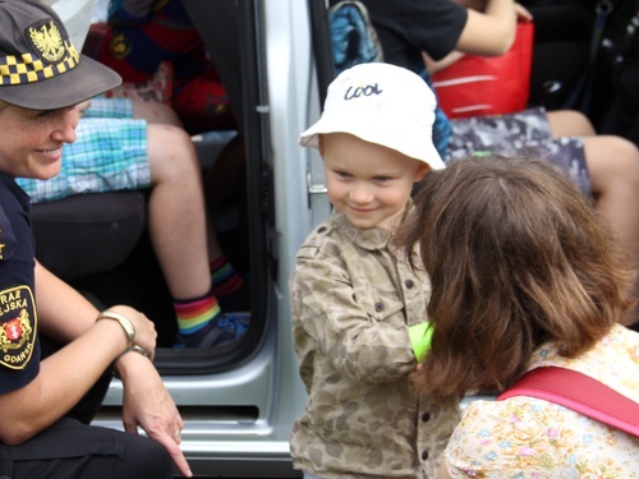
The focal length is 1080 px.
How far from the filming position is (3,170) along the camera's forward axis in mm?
1904

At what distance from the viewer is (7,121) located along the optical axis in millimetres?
1847

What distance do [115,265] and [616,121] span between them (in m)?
1.81

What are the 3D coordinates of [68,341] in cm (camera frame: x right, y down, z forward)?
(-51, 21, 218)

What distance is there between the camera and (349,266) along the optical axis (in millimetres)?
1869

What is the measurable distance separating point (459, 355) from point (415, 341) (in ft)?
0.86

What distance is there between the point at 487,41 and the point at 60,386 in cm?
146

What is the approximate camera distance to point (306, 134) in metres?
1.91

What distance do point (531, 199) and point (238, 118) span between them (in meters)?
1.36

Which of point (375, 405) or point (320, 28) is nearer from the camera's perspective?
point (375, 405)

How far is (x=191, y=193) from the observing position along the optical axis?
2.72m

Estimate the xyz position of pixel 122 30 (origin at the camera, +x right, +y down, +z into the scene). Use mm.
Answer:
(-561, -596, 3065)

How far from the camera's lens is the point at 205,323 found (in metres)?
2.77

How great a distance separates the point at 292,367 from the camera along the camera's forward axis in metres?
2.50

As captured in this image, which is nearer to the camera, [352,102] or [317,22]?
[352,102]

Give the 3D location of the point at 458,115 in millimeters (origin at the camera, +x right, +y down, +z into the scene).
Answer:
(390, -349, 3075)

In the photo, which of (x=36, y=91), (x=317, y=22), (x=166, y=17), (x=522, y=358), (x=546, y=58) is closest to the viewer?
(x=522, y=358)

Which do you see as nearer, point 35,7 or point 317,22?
point 35,7

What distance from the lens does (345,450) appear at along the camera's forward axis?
1.91 meters

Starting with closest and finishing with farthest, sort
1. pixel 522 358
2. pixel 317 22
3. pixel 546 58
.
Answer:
1. pixel 522 358
2. pixel 317 22
3. pixel 546 58

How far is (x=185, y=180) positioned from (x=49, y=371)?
0.86m

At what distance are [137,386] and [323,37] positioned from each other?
859 millimetres

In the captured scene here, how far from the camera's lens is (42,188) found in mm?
2518
